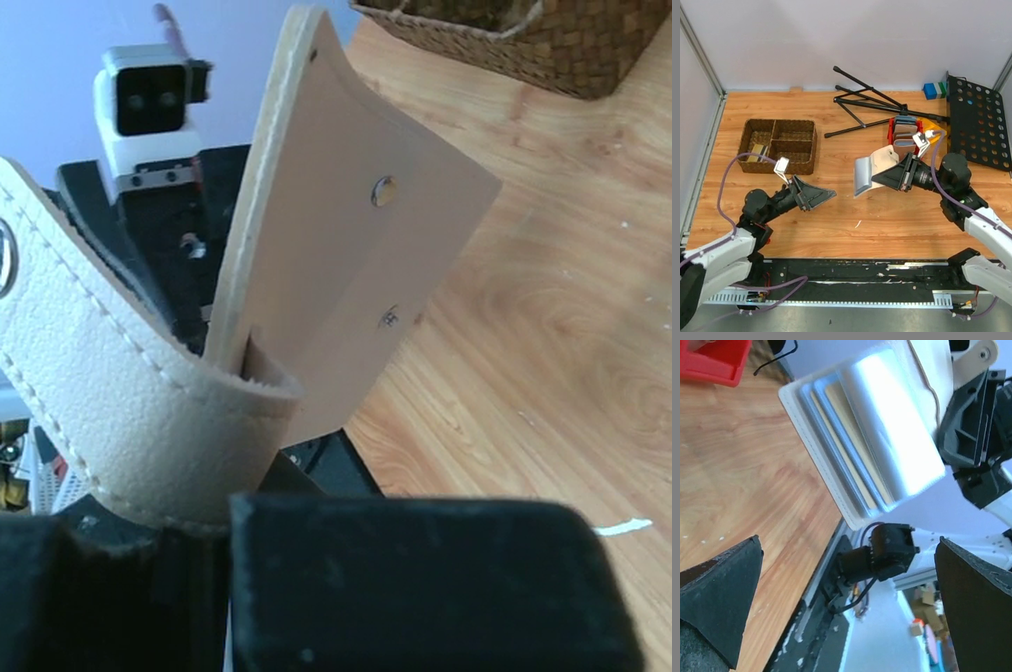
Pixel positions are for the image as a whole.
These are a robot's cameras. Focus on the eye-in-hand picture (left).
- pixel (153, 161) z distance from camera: 32 centimeters.
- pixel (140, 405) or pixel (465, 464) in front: Pixel (140, 405).
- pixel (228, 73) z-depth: 70 centimeters.
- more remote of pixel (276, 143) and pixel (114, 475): Pixel (276, 143).
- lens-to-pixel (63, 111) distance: 66 centimeters.
